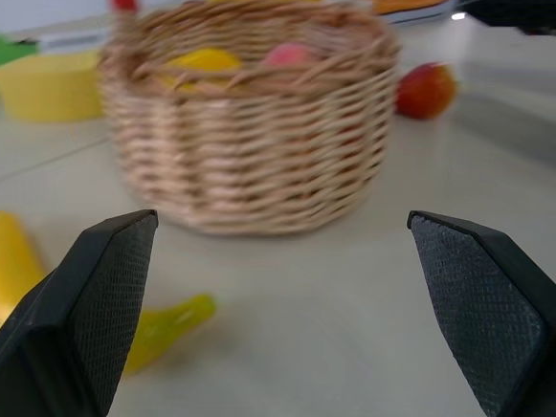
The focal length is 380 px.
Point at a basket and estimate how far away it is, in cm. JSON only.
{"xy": [250, 147], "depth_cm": 19.7}
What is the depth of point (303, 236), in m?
0.24
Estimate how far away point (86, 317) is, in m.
0.06
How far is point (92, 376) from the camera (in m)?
0.07
